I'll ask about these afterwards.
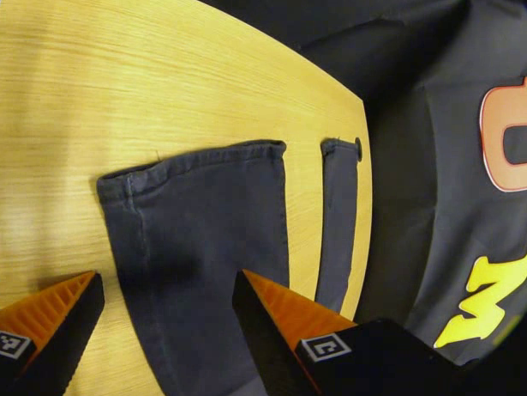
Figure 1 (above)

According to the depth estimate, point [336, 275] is forty-three centimetres from the camera.
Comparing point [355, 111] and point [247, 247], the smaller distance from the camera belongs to point [247, 247].
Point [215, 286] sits twenty centimetres from the camera.
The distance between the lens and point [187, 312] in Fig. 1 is eighteen centimetres.
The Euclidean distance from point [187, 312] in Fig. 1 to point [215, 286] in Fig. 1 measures three centimetres.
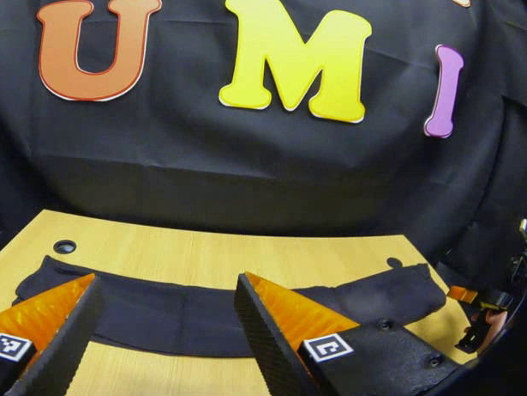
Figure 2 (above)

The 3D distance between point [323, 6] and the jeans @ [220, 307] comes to seventy-three centimetres.
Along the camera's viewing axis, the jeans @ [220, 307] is forty-five centimetres out.
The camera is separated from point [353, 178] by sixty-nine centimetres.
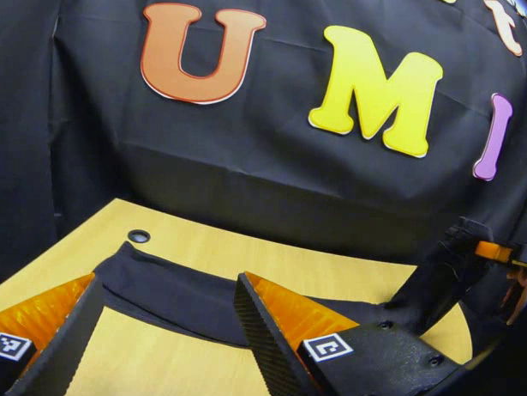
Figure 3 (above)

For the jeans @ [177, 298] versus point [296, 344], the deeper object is the jeans @ [177, 298].
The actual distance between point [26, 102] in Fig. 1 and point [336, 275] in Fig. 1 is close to forty-seven centimetres.
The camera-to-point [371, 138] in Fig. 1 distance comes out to seventy centimetres.
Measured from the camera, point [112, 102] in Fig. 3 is sixty-one centimetres away.
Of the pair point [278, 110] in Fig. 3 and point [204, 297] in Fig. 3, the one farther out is point [278, 110] in Fig. 3.
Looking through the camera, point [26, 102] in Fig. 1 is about eight centimetres away.
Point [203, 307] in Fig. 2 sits forty-four centimetres from the camera.
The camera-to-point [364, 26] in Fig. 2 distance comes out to fifty-one centimetres.
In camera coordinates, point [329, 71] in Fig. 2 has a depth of fifty-five centimetres.
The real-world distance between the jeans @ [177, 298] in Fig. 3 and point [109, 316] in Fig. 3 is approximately twelve centimetres.
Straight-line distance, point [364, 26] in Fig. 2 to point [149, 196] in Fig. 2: seventy-two centimetres.
